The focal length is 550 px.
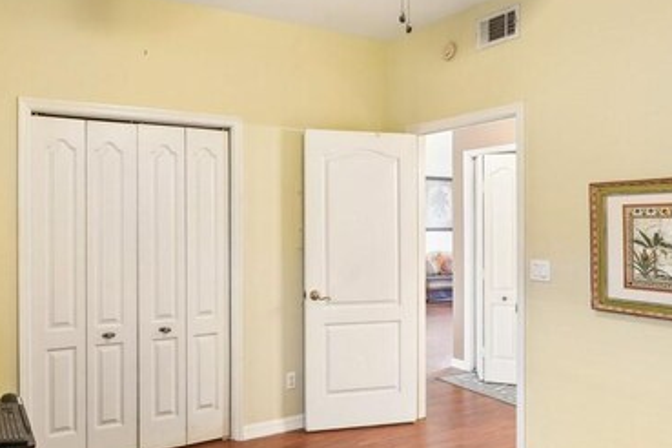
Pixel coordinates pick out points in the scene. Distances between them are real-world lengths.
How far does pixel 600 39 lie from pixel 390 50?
5.36 feet

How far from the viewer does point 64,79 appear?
2879 mm

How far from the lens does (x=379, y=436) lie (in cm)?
378

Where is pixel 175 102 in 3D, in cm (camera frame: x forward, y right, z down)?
(327, -99, -75)

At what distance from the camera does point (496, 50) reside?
3.44 metres

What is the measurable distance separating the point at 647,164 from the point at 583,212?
1.21ft

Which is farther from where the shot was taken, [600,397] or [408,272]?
[408,272]

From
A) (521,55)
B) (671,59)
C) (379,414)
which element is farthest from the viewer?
(379,414)

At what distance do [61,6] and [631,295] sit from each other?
328 cm

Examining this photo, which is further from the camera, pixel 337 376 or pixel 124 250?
pixel 337 376

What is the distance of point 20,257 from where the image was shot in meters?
2.73

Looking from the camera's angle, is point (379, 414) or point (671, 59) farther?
point (379, 414)

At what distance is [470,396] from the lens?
483 cm

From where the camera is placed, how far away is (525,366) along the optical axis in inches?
129

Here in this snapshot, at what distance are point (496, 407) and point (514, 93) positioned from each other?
2.51m

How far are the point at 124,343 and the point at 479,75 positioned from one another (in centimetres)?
270

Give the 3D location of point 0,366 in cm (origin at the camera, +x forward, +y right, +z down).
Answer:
(269, -178, 76)

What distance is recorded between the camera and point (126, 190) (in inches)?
123

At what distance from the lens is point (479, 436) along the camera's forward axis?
12.9 ft

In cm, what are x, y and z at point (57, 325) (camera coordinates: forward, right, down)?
(290, -157, 57)

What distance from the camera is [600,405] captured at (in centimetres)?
296

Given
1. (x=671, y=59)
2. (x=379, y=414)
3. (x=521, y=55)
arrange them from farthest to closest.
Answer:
(x=379, y=414) > (x=521, y=55) > (x=671, y=59)

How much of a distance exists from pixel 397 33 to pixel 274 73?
1006 mm
